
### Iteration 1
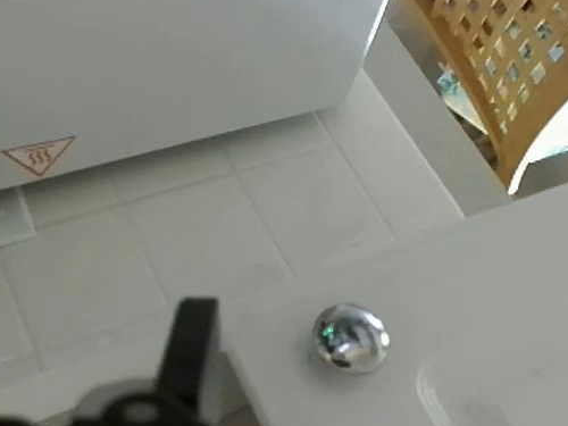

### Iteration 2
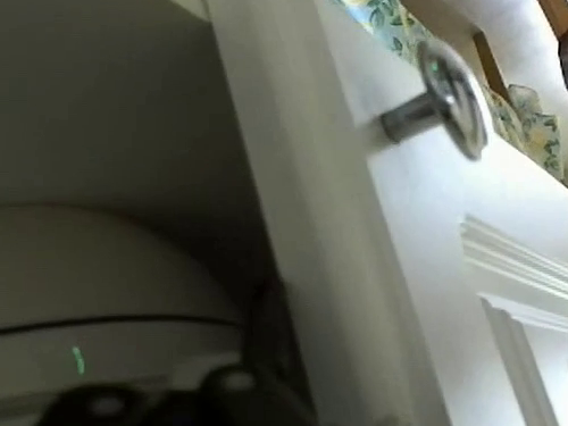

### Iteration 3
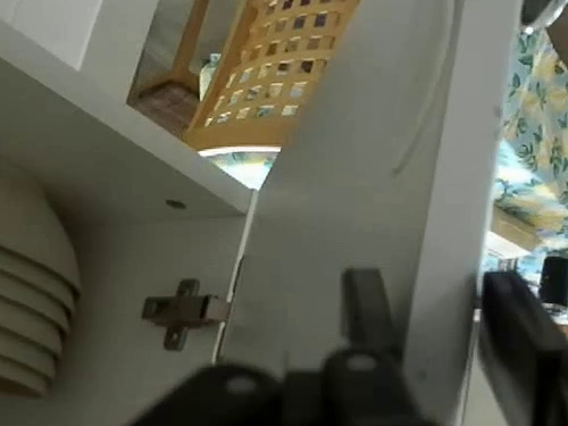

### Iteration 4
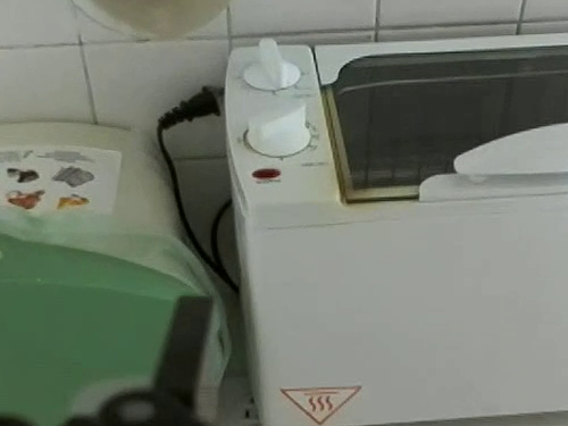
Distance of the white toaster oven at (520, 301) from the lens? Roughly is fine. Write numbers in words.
fifty-three centimetres

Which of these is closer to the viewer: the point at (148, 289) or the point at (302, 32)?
the point at (148, 289)

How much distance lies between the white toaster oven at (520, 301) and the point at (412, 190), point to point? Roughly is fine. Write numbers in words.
twelve centimetres

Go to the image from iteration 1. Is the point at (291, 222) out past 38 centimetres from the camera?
yes

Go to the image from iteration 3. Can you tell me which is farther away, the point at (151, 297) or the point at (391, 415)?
the point at (151, 297)

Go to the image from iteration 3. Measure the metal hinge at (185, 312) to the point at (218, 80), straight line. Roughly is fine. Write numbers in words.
one hundred forty centimetres

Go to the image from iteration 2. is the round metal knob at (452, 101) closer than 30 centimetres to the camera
yes

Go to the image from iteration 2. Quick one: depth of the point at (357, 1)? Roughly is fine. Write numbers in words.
one hundred eighty-six centimetres

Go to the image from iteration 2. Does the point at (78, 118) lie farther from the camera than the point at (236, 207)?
no

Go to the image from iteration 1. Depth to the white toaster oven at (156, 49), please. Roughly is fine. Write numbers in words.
sixty-one centimetres

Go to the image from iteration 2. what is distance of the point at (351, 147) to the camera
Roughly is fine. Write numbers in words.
seventeen centimetres

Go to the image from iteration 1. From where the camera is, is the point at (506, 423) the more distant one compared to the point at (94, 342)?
no

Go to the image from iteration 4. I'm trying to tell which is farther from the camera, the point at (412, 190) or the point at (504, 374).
the point at (504, 374)

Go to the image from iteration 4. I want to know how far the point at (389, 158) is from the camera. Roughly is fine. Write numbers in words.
fifty-one centimetres

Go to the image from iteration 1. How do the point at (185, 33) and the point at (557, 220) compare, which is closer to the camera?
the point at (557, 220)

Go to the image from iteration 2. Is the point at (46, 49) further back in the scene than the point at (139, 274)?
no

